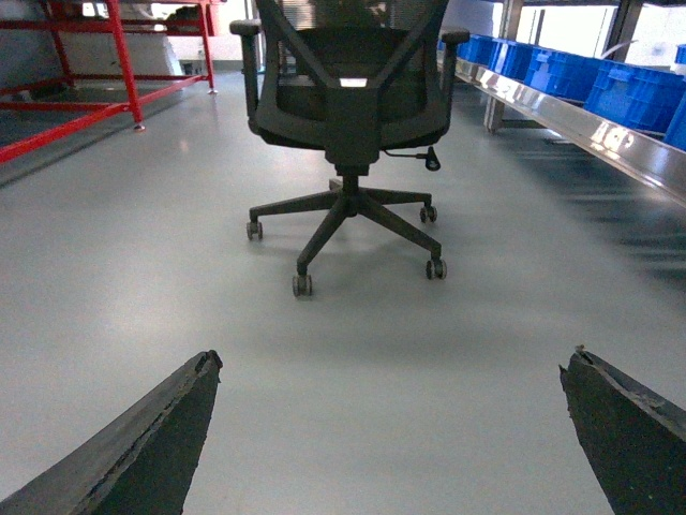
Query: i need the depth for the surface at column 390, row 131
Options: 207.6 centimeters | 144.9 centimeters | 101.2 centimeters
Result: 101.2 centimeters
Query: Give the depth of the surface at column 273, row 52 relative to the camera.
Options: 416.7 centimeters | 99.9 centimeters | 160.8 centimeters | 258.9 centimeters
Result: 99.9 centimeters
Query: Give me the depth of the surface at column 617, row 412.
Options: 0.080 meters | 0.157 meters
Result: 0.080 meters
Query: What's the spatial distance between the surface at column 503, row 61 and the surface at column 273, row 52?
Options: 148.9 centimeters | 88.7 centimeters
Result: 148.9 centimeters
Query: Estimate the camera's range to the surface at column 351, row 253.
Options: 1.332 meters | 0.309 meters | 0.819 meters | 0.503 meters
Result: 1.332 meters
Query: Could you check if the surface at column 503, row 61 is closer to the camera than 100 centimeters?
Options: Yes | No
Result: No
